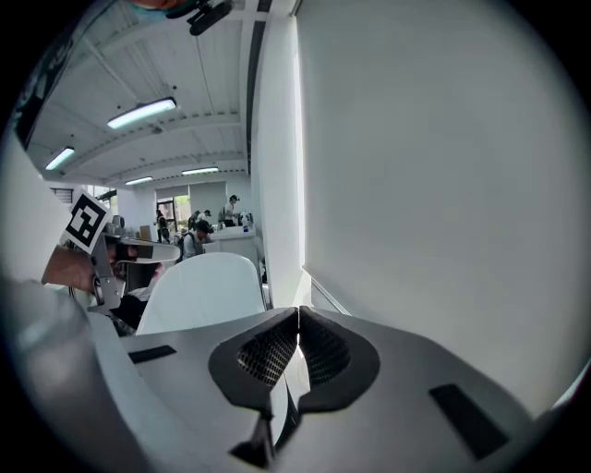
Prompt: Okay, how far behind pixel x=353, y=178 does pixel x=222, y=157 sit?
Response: about 3.49 m

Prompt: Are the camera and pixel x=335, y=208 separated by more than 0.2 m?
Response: yes

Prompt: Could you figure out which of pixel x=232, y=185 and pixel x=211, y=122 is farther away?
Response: pixel x=232, y=185

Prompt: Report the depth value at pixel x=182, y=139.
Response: about 2.57 m

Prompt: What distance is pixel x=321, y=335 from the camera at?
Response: about 0.08 m

